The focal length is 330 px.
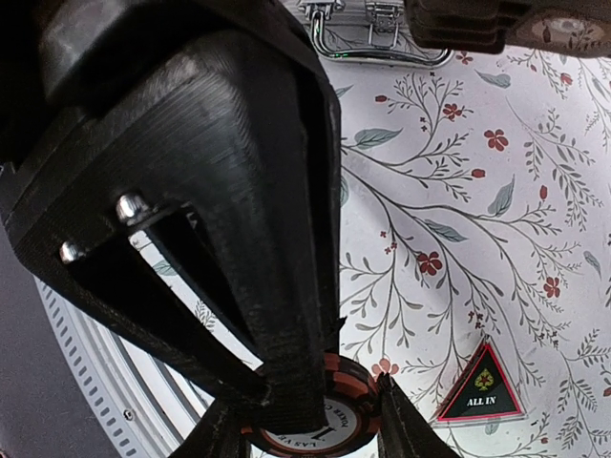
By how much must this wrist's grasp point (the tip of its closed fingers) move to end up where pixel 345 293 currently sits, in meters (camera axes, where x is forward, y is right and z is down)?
(0.104, 0.022, -0.011)

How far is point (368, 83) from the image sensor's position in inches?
8.39

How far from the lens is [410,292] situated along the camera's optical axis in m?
0.189

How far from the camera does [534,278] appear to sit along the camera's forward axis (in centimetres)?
17.1

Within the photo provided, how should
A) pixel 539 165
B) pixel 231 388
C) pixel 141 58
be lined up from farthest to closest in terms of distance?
pixel 539 165 → pixel 231 388 → pixel 141 58

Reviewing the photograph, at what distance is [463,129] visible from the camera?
19.4 centimetres

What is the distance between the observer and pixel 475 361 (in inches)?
6.71

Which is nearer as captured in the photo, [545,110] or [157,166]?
[157,166]

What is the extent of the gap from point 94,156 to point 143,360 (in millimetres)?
243

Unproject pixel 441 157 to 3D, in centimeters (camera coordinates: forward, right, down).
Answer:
(19.5, 8.7, -4.4)

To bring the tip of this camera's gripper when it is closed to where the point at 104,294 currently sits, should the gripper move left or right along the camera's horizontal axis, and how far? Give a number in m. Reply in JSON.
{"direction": "left", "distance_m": 0.042}

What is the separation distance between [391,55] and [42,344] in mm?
429

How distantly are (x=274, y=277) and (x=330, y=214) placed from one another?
33 mm

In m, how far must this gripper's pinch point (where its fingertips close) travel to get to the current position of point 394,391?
0.028

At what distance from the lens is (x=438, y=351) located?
0.179 meters

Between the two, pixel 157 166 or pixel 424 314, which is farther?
pixel 424 314

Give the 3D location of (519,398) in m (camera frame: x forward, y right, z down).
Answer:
(0.161, 0.139, 0.112)

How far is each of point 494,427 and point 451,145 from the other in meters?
0.190

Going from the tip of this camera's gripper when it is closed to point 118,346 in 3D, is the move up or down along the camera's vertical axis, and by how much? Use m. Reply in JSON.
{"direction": "down", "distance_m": 0.049}

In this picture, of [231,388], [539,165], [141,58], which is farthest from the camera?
[539,165]

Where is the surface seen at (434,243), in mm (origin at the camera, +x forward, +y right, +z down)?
(189, 78, 10)

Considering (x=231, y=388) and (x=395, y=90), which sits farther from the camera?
(x=395, y=90)

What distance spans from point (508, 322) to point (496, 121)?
0.133 meters

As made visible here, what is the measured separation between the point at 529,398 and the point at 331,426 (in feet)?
0.565

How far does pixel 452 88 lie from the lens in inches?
7.82

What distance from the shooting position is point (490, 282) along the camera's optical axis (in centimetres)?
17.8

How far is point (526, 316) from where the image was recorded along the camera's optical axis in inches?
6.63
